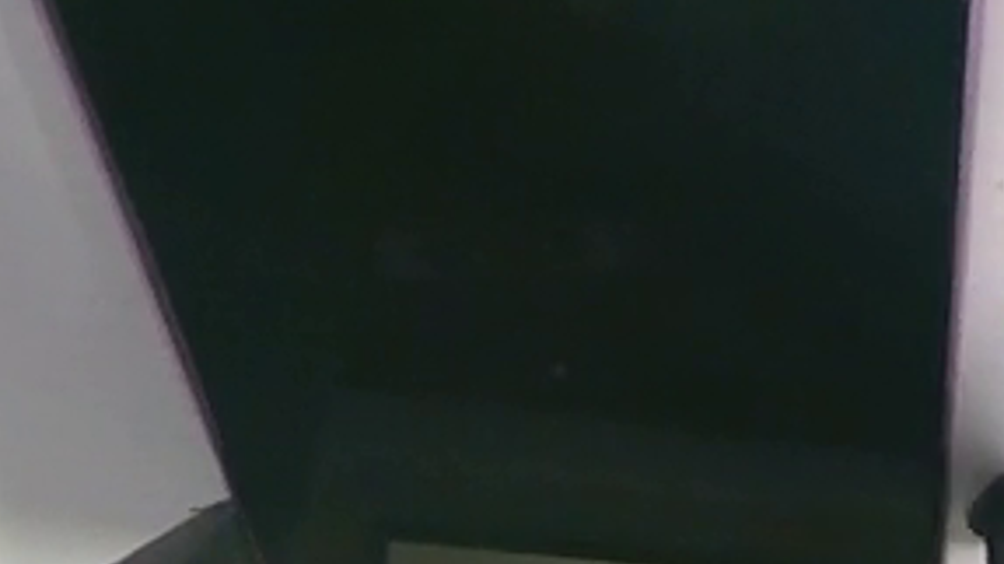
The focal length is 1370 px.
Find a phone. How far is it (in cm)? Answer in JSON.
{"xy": [529, 162], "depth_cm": 11.3}
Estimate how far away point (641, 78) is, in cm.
10.8
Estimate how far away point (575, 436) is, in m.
0.13
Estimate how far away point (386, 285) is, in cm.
12.0
